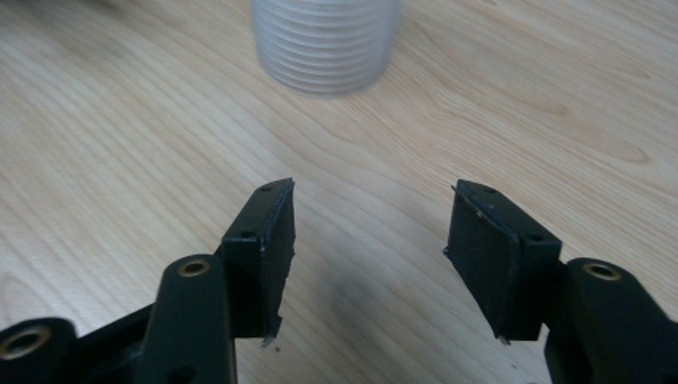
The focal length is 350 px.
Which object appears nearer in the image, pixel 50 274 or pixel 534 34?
pixel 50 274

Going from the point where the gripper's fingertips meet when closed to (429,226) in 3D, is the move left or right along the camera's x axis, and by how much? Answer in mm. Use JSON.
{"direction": "right", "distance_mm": 28}

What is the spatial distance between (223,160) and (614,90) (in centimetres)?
21.4

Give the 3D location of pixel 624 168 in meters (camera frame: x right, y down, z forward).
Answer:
(0.137, -0.011, 0.166)

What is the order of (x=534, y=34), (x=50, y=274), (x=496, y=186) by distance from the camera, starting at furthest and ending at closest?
(x=534, y=34)
(x=496, y=186)
(x=50, y=274)

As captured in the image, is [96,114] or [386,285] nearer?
[386,285]

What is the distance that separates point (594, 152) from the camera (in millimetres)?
170

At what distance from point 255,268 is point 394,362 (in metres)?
0.07

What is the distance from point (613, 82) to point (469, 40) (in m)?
0.08

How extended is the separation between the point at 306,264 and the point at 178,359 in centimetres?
8.5

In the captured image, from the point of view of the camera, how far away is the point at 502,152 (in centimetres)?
16.5

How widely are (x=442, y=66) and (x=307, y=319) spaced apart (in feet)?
0.50

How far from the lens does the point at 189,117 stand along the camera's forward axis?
16.0cm

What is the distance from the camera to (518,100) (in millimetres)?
184

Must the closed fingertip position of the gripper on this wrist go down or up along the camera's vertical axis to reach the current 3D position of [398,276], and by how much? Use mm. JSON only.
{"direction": "down", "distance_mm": 25}

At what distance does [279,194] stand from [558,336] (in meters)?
0.07

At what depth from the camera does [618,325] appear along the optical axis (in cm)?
5.3

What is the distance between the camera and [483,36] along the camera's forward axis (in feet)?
0.69

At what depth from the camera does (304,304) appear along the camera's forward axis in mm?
123

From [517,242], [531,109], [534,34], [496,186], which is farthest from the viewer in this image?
[534,34]

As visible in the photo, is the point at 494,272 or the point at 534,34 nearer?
the point at 494,272

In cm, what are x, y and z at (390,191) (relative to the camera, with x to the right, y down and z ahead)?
(2.3, 0.0, 14.9)

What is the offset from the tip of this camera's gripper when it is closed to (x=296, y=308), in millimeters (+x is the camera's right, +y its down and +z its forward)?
(-24, 34, 10)

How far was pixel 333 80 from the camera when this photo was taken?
0.514 ft

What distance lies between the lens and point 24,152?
144 millimetres

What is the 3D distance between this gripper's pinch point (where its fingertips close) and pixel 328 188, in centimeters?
3.8

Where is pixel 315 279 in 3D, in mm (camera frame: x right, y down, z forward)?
(-8, 32, 128)
